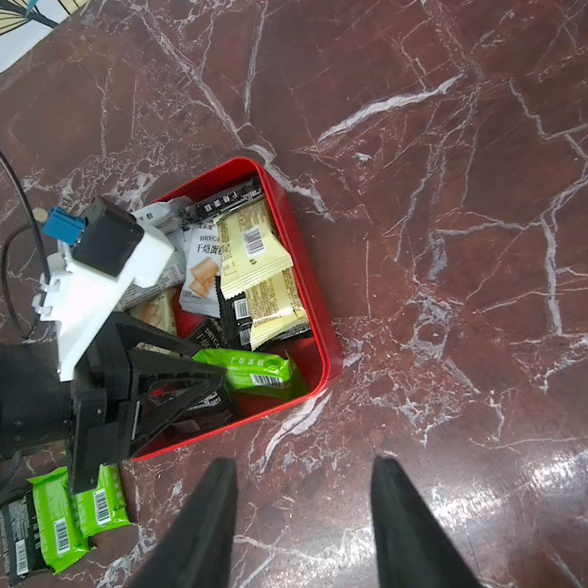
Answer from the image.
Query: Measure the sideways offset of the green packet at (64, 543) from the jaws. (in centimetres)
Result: Just about 22.4 cm to the left.
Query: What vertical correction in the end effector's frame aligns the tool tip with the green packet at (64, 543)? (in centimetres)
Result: Move 28.4 cm down.
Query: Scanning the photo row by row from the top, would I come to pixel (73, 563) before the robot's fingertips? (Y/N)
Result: N.
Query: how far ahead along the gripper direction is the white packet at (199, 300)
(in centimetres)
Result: It's 21.2 cm.
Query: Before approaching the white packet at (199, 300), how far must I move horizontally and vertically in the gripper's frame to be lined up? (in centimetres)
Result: You'd move 9.1 cm to the left and 8.1 cm down.
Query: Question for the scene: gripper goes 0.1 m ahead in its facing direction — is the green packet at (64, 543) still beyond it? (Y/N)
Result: Y.
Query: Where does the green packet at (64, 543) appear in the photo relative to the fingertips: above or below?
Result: In the photo, the green packet at (64, 543) is below the fingertips.
